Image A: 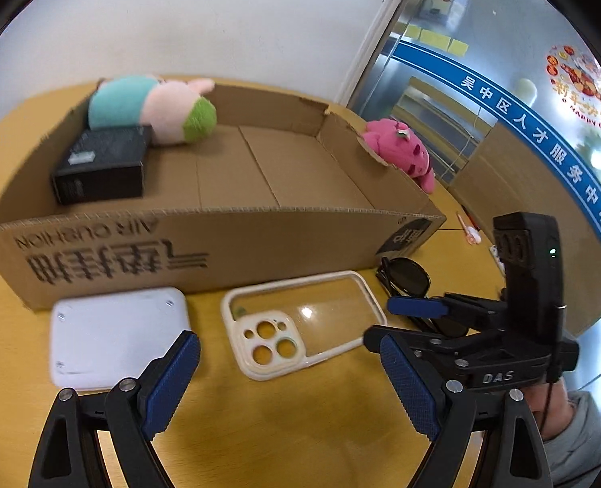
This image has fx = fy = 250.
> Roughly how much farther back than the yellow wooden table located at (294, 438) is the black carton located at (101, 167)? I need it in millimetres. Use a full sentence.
Compared with the yellow wooden table located at (294, 438), the black carton located at (101, 167) is farther from the lens by 33 mm.
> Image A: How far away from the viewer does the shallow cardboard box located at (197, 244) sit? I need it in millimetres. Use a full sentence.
Measured from the camera, the shallow cardboard box located at (197, 244) is 140 mm away.
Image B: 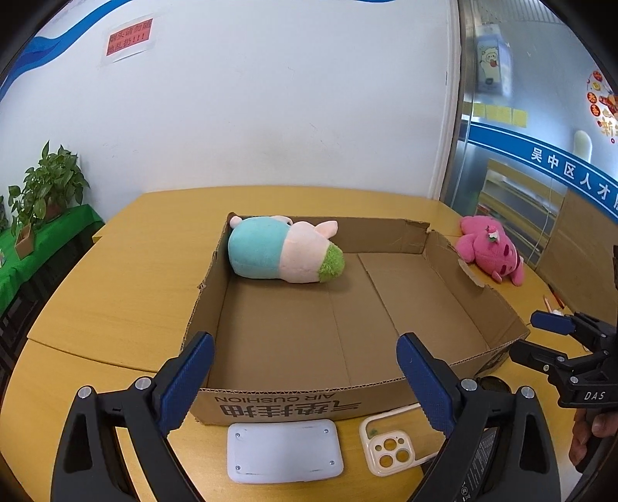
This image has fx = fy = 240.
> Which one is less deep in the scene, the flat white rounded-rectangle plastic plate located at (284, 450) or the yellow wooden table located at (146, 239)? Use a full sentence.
Weighing the flat white rounded-rectangle plastic plate located at (284, 450) against the yellow wooden table located at (146, 239) for camera distance, the nearer is the flat white rounded-rectangle plastic plate.
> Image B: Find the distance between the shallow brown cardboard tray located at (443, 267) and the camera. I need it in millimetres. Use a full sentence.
The shallow brown cardboard tray located at (443, 267) is at a depth of 436 mm.
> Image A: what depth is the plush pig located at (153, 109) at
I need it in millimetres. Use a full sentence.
The distance between the camera and the plush pig located at (153, 109) comes out to 228 mm.
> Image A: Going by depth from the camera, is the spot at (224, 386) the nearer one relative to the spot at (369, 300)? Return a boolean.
true
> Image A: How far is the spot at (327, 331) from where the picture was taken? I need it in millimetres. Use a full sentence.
Measured from the camera, the spot at (327, 331) is 202 mm away.
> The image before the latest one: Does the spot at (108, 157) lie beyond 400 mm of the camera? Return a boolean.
false
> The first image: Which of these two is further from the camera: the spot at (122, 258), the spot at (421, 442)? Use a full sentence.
Of the spot at (122, 258) and the spot at (421, 442), the one farther from the camera is the spot at (421, 442).
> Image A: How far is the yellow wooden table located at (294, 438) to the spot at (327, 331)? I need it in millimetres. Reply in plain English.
Straight-line distance, the yellow wooden table located at (294, 438) to the spot at (327, 331): 95 mm.
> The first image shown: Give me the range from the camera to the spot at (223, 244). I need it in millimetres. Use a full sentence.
The spot at (223, 244) sits 149 mm from the camera.
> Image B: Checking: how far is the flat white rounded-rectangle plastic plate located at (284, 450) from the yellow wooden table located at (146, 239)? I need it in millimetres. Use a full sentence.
The 3D distance between the flat white rounded-rectangle plastic plate located at (284, 450) and the yellow wooden table located at (146, 239) comes to 551 mm.
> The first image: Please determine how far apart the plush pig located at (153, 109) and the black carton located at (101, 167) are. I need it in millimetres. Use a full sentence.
Between the plush pig located at (153, 109) and the black carton located at (101, 167), the distance is 113 mm.
